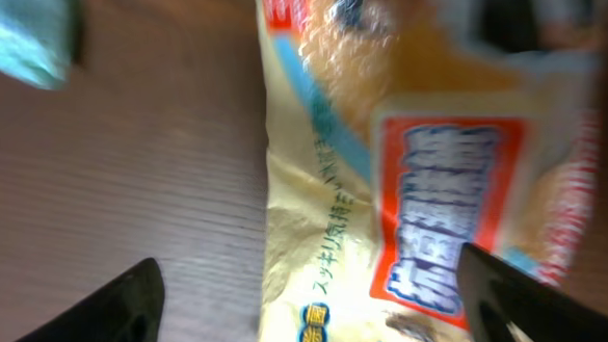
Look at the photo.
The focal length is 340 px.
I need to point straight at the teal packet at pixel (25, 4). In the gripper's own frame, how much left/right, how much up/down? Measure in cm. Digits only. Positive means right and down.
[-11.2, -7.2]

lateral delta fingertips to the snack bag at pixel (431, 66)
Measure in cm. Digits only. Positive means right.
4.1

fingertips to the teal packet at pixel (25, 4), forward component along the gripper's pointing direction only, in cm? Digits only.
7.6

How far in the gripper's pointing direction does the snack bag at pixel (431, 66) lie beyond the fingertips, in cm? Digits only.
3.6

